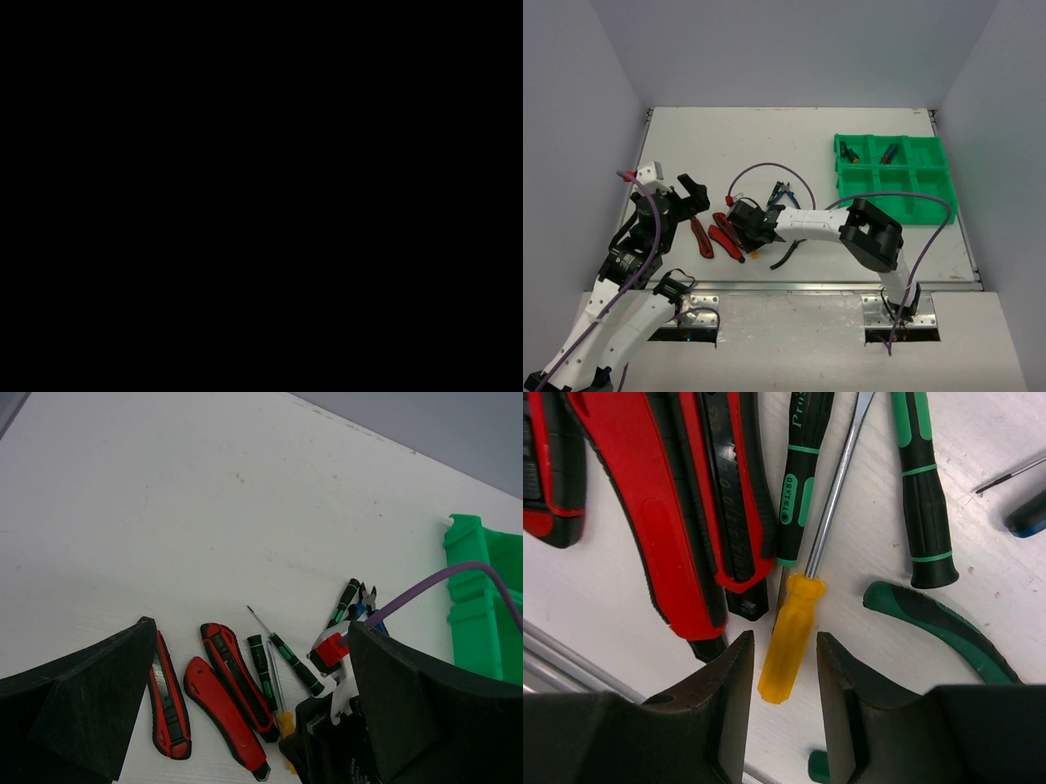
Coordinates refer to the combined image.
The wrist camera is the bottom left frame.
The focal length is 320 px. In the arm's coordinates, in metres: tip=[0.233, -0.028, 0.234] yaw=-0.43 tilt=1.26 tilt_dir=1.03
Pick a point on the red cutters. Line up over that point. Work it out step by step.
Red cutters: at (229, 706)
Where the gripper would land: (192, 675)
Offset right in the picture ~ 0.042 m
Offset up in the picture ~ -0.032 m
Picture right, in the arm's axes = (cos(yaw), sin(yaw)) = (cos(-0.43), sin(-0.43)) = (0.909, -0.417)
Picture up, in the arm's axes = (-sin(yaw), cos(yaw)) = (0.417, 0.909)
Move = offset right * picture right + offset up * picture up = 0.042 * (0.909, -0.417) + (-0.032) * (0.417, 0.909) = (0.025, -0.047) m
Goal = tip + move = (0.233, -0.028) + (0.025, -0.047) = (0.258, -0.075) m
Distance to move = sqrt(0.025**2 + (-0.047)**2) = 0.053 m
Lined up before the move (within 0.02 m)? 0.053 >= 0.02, so no
